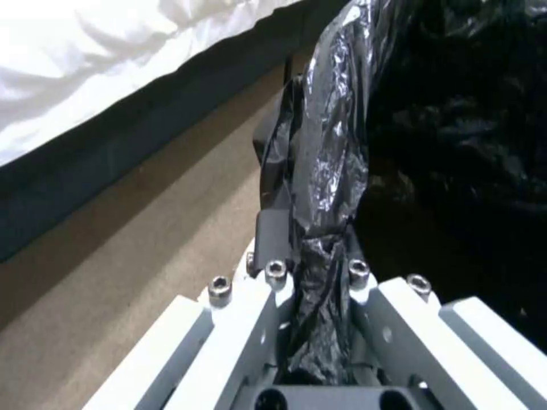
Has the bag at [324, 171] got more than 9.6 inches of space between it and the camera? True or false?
false
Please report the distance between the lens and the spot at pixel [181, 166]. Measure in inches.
30.0 inches
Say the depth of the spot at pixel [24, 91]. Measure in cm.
27.6 centimetres
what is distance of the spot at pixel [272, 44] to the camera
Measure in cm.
70.1 centimetres
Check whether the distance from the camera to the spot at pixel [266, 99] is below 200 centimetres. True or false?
true
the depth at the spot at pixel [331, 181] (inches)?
4.2 inches
